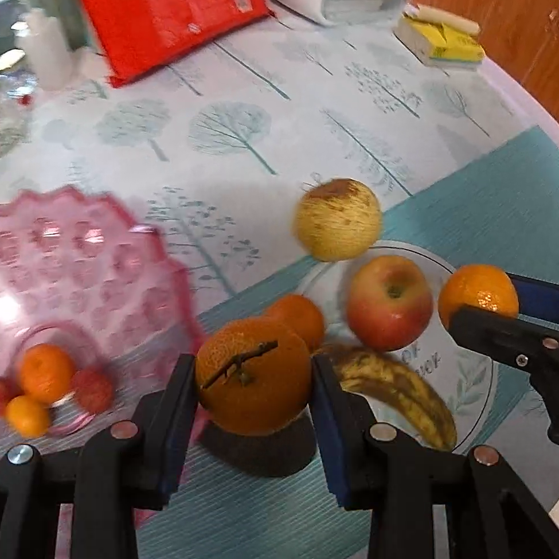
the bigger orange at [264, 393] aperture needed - 3.6 cm.
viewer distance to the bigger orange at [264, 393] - 10.2 cm.
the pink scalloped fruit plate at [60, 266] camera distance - 26.6 cm.
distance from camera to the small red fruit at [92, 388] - 22.1 cm.
